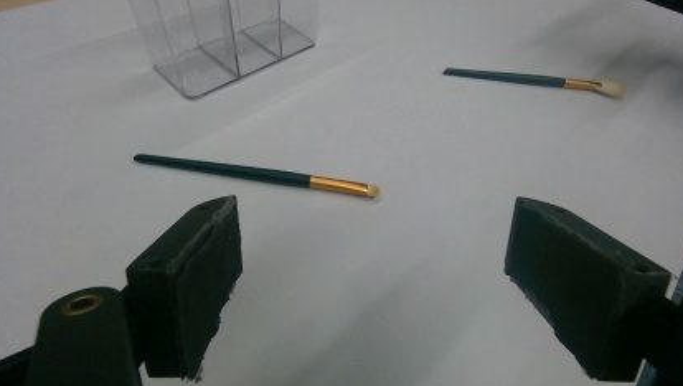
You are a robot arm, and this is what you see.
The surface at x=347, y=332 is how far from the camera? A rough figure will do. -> 17 cm
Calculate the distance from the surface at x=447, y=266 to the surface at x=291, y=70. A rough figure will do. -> 20 cm
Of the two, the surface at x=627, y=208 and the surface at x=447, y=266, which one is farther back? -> The surface at x=627, y=208
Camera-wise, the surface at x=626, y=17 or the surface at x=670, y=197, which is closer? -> The surface at x=670, y=197
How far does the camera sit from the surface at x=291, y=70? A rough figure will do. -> 30 cm
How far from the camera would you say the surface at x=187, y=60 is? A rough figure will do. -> 24 cm
